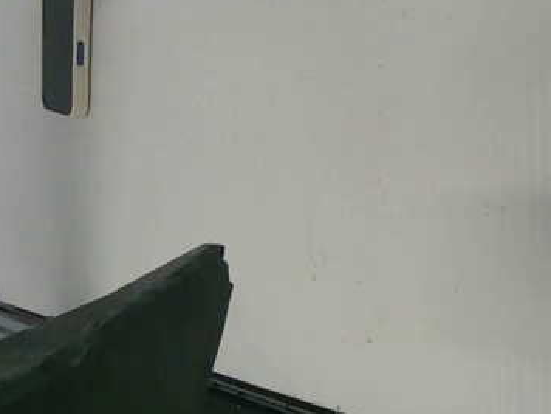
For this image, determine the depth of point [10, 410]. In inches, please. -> 3.2 in
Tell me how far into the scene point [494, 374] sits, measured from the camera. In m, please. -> 0.268 m
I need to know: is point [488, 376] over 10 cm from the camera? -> yes
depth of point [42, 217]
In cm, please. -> 67.5 cm
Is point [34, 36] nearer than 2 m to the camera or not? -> yes
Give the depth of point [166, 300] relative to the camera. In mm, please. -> 121 mm
